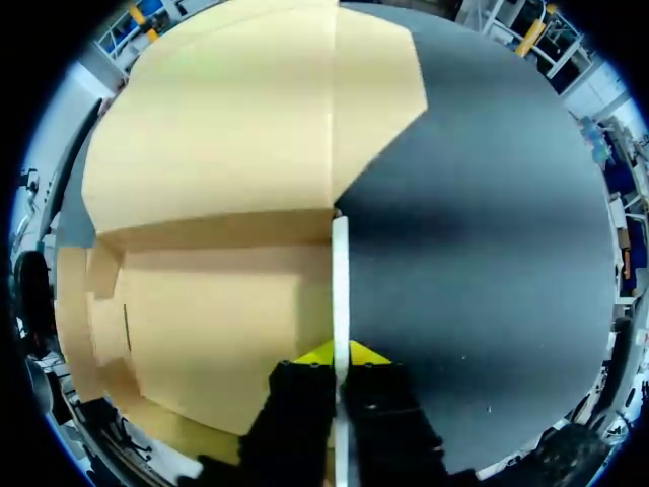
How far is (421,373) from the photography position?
10.8cm

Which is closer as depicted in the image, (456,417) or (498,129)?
(456,417)

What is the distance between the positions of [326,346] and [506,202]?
0.157 metres

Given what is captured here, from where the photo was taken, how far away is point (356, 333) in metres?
0.112

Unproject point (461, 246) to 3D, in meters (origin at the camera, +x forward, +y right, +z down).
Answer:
(0.115, 0.075, -0.009)

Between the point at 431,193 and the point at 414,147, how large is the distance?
35 mm

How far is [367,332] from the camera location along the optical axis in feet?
0.366

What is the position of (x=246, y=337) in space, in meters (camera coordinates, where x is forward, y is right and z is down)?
(0.111, -0.055, 0.045)

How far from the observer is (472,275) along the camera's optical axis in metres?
0.113

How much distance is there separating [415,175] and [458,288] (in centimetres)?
7.5

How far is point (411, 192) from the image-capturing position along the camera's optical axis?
119mm

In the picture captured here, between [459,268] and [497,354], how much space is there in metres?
0.072

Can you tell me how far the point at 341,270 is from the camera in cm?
8.4

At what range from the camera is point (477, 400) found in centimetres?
10.4

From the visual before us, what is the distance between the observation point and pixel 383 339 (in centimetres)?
11.1

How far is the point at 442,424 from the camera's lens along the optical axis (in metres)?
0.103

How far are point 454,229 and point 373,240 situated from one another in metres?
0.053

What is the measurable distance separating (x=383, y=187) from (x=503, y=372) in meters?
0.159

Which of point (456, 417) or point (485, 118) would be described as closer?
point (456, 417)

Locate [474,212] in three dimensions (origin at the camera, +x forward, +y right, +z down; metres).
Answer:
(0.117, 0.088, -0.032)
